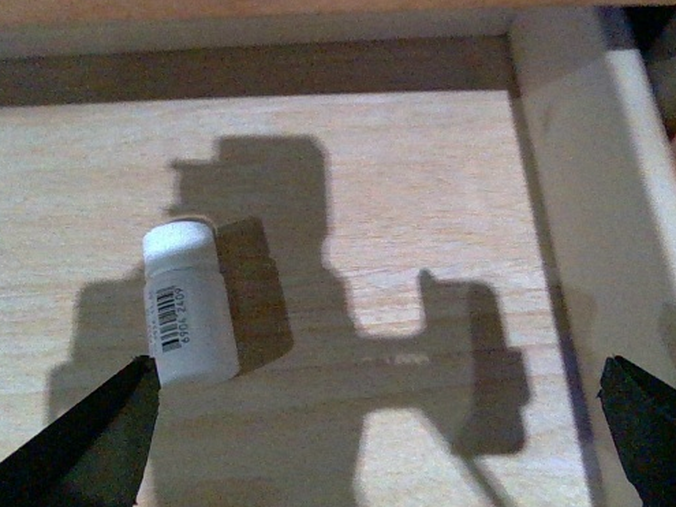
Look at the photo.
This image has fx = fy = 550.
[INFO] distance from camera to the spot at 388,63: 9.8in
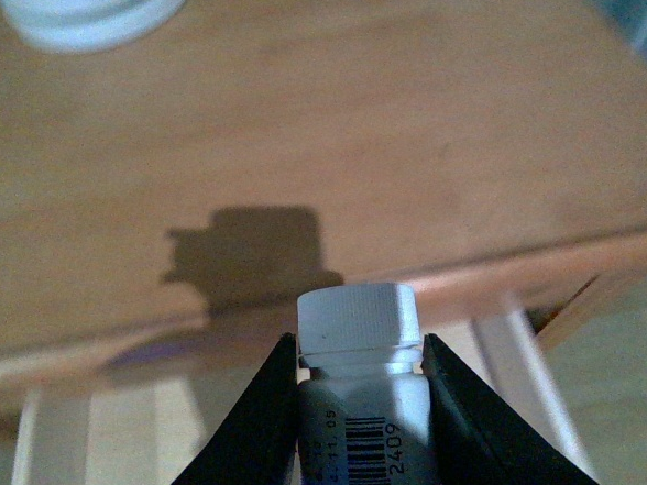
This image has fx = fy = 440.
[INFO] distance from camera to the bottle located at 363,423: 3.0in
